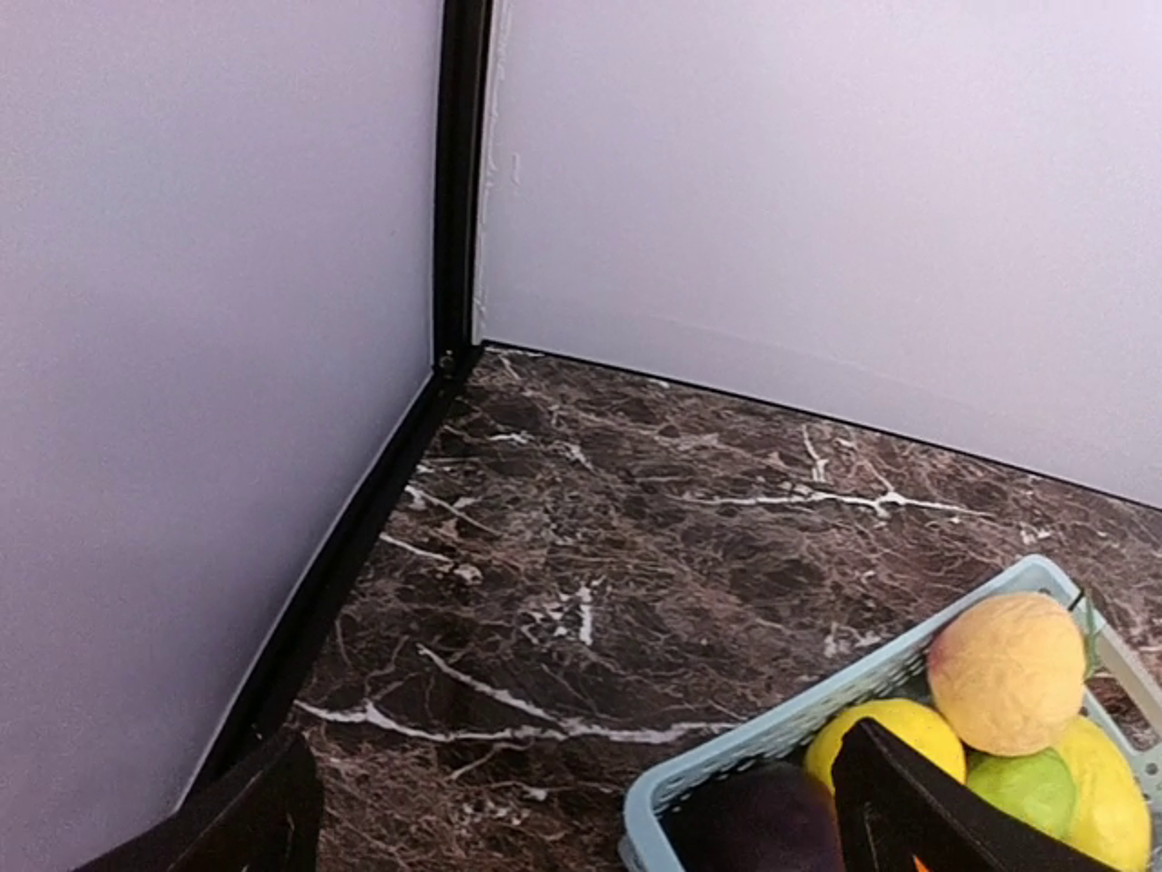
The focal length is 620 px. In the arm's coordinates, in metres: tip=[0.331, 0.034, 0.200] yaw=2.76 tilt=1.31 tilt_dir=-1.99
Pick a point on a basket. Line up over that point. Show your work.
Basket: pixel (776, 734)
Spot straight below the gripper: below the picture
Gap right in the picture ≈ 0.096 m
Gap up in the picture ≈ 0.058 m
Picture right, in the arm's axes = (cos(yaw), sin(yaw)) = (cos(2.76), sin(2.76)) = (-0.928, 0.372)
Picture up, in the arm's axes = (-sin(yaw), cos(yaw)) = (-0.372, -0.928)
Move = gap right × picture right + gap up × picture up = 0.096 × (-0.928, 0.372) + 0.058 × (-0.372, -0.928) = (-0.111, -0.018) m
Goal = tip + move = (0.331, 0.034) + (-0.111, -0.018) = (0.220, 0.016) m
Distance to move = √((-0.111)² + (-0.018)²) = 0.112 m
Lined up already (within 0.02 m)? 0.112 ≥ 0.02, so no
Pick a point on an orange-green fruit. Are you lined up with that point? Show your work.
Orange-green fruit: pixel (1006, 663)
Spot straight below the gripper: below the picture
Gap right in the picture ≈ 0.191 m
Gap up in the picture ≈ 0.061 m
Picture right, in the arm's axes = (cos(yaw), sin(yaw)) = (cos(2.76), sin(2.76)) = (-0.928, 0.372)
Picture up, in the arm's axes = (-sin(yaw), cos(yaw)) = (-0.372, -0.928)
Move = gap right × picture right + gap up × picture up = 0.191 × (-0.928, 0.372) + 0.061 × (-0.372, -0.928) = (-0.200, 0.014) m
Goal = tip + move = (0.331, 0.034) + (-0.200, 0.014) = (0.131, 0.048) m
Distance to move = √((-0.200)² + 0.014²) = 0.200 m
Lined up (within 0.02 m)? 0.200 ≥ 0.02, so no
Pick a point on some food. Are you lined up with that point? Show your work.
Food: pixel (765, 818)
Spot straight below the gripper: below the picture
Gap right in the picture ≈ 0.084 m
Gap up in the picture ≈ 0.023 m
Picture right, in the arm's axes = (cos(yaw), sin(yaw)) = (cos(2.76), sin(2.76)) = (-0.928, 0.372)
Picture up, in the arm's axes = (-sin(yaw), cos(yaw)) = (-0.372, -0.928)
Move = gap right × picture right + gap up × picture up = 0.084 × (-0.928, 0.372) + 0.023 × (-0.372, -0.928) = (-0.087, 0.010) m
Goal = tip + move = (0.331, 0.034) + (-0.087, 0.010) = (0.244, 0.044) m
Distance to move = √((-0.087)² + 0.010²) = 0.088 m
Lined up (within 0.02 m)? 0.088 ≥ 0.02, so no
